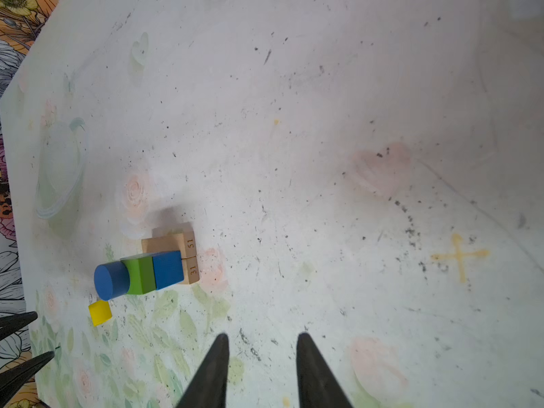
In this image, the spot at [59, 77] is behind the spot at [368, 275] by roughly 22 cm.
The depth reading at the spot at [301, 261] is 18 cm.
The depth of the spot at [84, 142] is 35 cm.
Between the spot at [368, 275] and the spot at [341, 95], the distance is 12 cm.
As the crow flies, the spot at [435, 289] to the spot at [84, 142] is 47 cm.
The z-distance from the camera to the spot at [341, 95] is 17 cm.
